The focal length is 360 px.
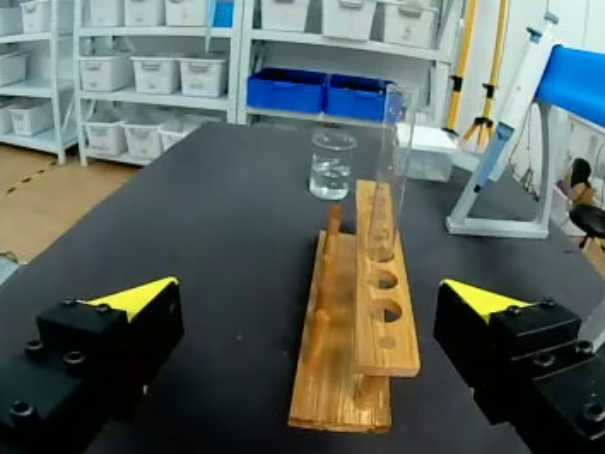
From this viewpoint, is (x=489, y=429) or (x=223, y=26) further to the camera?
(x=223, y=26)

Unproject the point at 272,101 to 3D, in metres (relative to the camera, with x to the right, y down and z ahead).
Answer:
(-0.164, -0.669, 1.845)

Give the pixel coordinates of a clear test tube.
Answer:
(397, 144)

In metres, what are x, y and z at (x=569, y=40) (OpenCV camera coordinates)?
(2.026, -1.289, 1.871)

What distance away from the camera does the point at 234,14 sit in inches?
65.02

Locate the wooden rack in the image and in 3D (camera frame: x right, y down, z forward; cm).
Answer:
(358, 323), at (3.2, 5.7, 20.4)

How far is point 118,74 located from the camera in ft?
6.382

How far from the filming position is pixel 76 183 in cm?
200.7

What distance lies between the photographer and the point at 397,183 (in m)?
0.230

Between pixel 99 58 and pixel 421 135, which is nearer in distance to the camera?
pixel 421 135

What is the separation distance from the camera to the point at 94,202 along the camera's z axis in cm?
185.9

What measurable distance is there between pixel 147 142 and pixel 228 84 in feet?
2.050

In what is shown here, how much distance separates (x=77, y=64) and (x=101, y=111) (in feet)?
1.564

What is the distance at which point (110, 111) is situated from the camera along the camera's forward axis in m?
2.298

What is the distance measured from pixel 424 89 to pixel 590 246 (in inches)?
62.92

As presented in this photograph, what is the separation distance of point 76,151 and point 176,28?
4.744ft

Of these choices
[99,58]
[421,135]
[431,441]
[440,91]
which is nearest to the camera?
[431,441]

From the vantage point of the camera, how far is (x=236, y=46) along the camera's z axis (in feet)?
5.733

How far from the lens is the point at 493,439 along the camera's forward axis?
204 millimetres

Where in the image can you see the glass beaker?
[332, 164]
